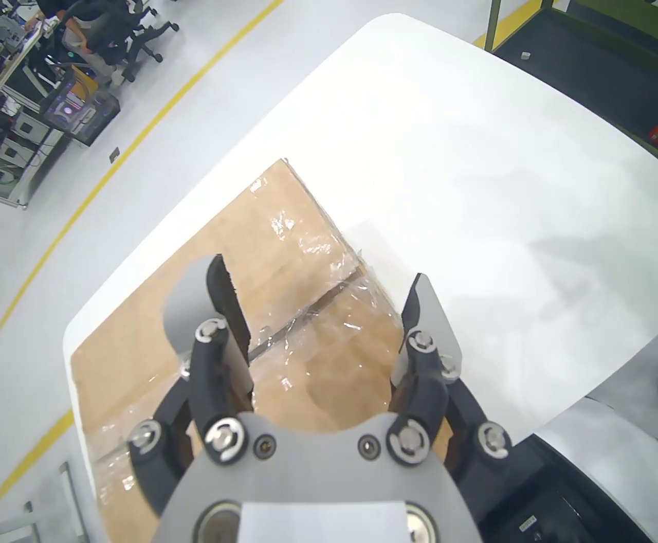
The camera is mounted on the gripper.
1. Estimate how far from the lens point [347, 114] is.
0.392 m.
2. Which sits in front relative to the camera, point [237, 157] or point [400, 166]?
Point [400, 166].
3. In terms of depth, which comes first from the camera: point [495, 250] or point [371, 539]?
Point [371, 539].
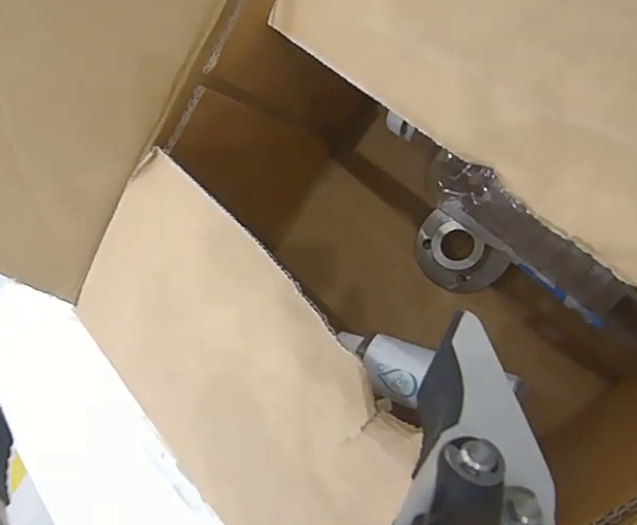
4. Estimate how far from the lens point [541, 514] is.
0.090 m.
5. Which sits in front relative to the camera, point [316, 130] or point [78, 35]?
Point [78, 35].
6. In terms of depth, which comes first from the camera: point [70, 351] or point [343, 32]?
Point [343, 32].
